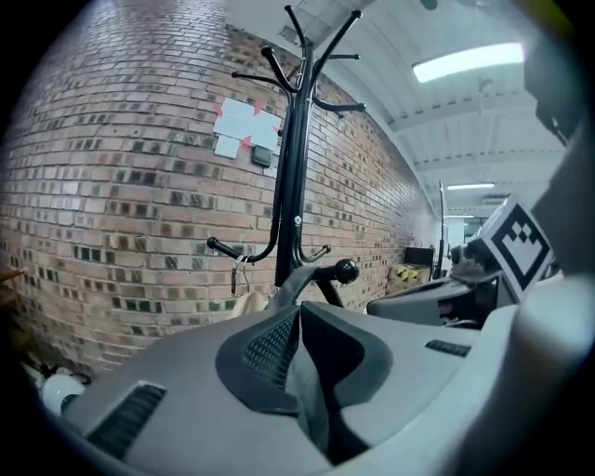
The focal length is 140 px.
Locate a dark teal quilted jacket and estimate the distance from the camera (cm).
Not found.

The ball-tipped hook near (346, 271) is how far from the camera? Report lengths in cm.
11.4

